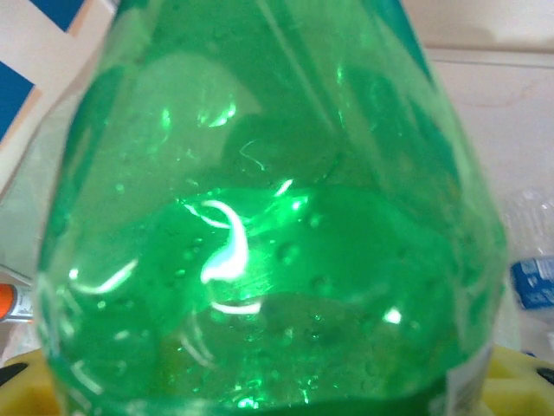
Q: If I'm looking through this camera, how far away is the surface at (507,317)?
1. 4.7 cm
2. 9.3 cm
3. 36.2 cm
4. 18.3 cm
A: 3.
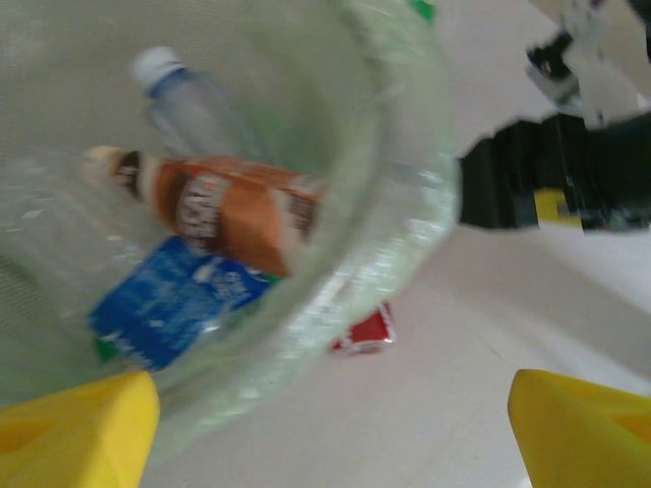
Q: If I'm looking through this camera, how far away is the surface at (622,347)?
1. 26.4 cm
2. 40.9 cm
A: 2.
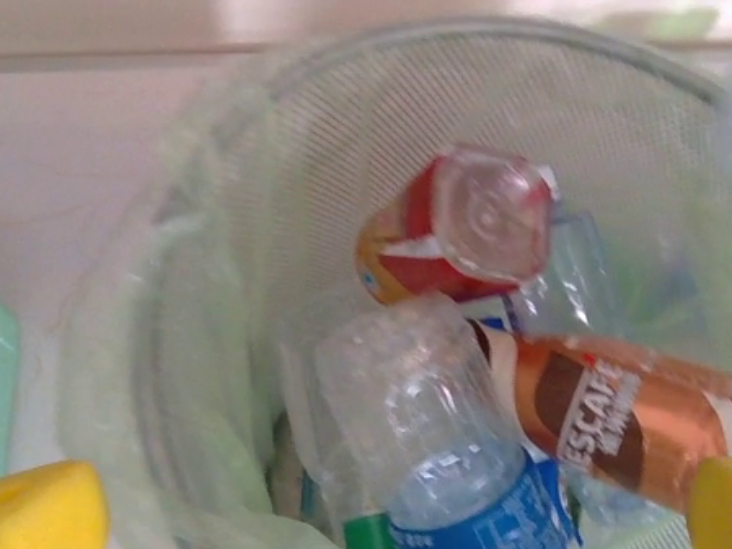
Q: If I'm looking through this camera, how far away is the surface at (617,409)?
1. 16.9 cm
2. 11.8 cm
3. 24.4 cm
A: 3.
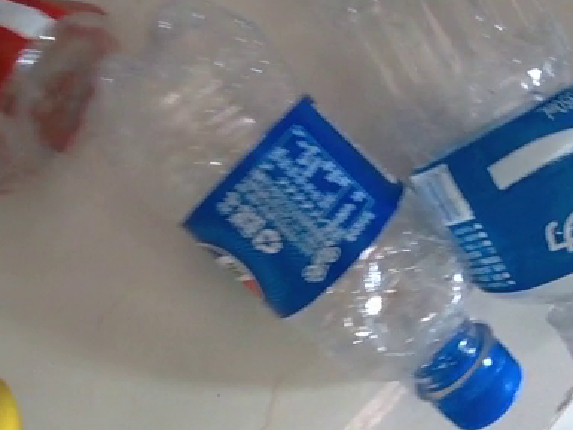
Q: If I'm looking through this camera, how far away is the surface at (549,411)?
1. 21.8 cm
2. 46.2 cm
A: 1.
